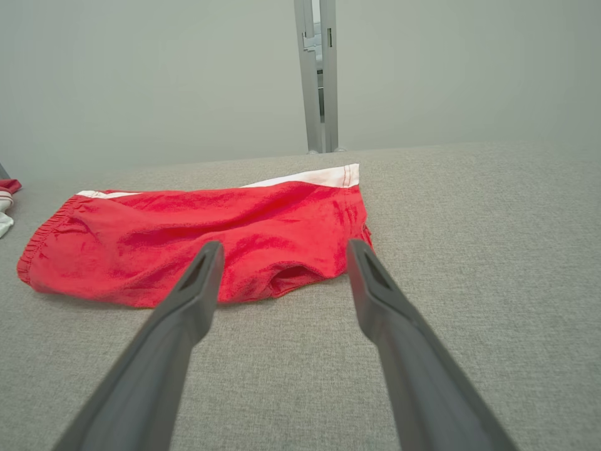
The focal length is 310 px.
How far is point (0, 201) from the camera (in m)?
0.42
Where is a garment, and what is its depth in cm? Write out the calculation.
Position in the image: (111, 252)
Endpoints: (18, 260), (365, 226)
Size in the image = √((365 − 18)² + (260 − 226)²) = 349 px
Actual size ≈ 31.5 cm
Distance from the camera = focal length × actual size ÷ size in the image = 310 × 31.5 ÷ 349 = 28.0 cm
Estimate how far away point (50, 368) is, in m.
0.23
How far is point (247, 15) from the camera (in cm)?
63.9
